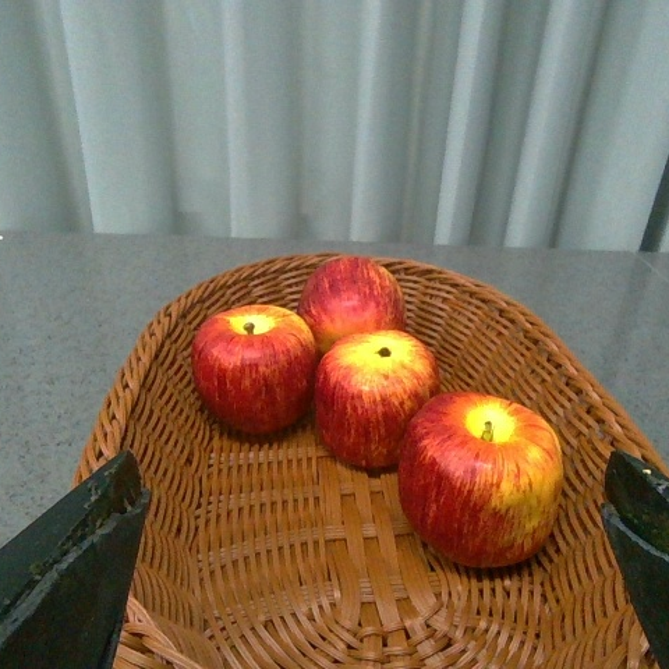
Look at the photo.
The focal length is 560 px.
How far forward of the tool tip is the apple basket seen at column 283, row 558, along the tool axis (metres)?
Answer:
0.090 m more.
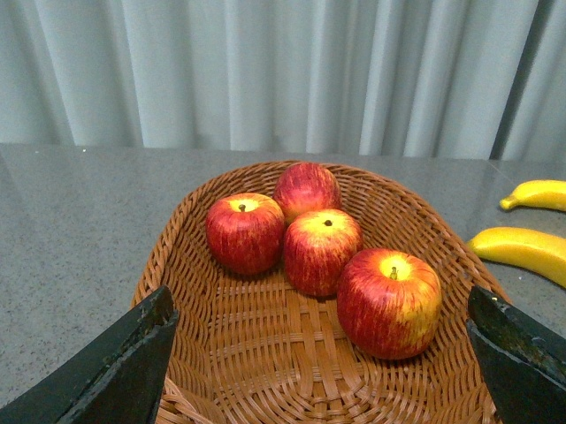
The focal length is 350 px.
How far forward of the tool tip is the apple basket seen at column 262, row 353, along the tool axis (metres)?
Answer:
0.091 m more.
